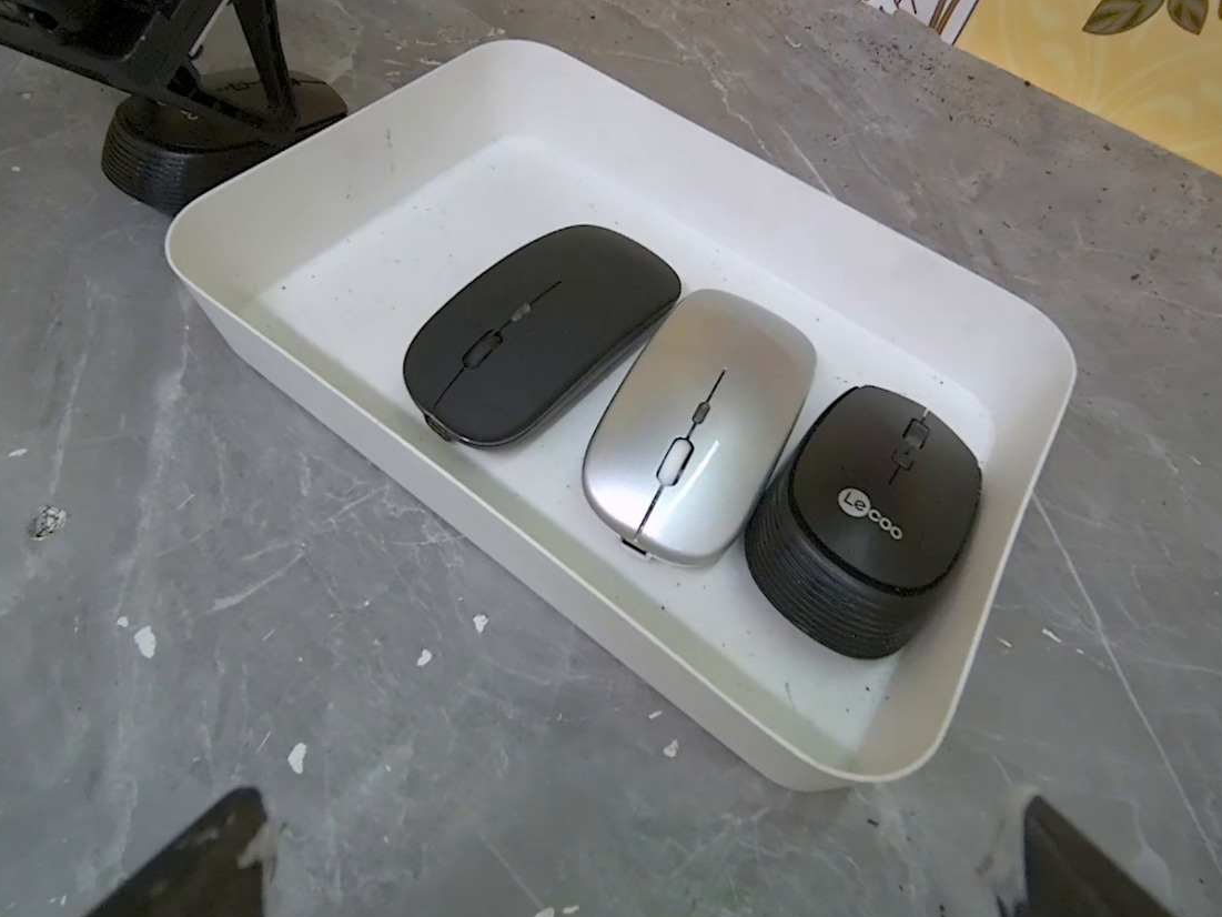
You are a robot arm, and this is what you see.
Q1. How wide must the gripper open to fit around the flat black mouse (millimetres)? No need to be exact.
A1. 58 mm

Q2. Find the depth of the box. (Unit: millimetres) No need to be exact.
A2. 258 mm

